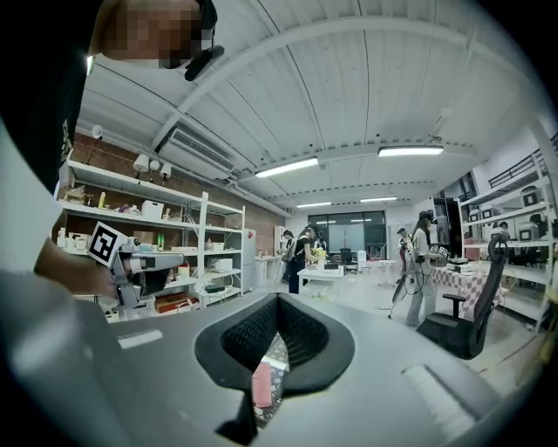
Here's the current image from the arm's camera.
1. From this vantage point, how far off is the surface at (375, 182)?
3.18 m
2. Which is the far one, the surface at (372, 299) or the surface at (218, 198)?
the surface at (218, 198)
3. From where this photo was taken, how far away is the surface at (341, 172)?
2.92 m
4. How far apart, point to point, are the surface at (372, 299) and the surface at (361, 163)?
2.88 m
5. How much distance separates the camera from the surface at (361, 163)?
2.48 m
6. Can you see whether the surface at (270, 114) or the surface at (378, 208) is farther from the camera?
the surface at (378, 208)
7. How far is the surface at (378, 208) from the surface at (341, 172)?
2.73 m
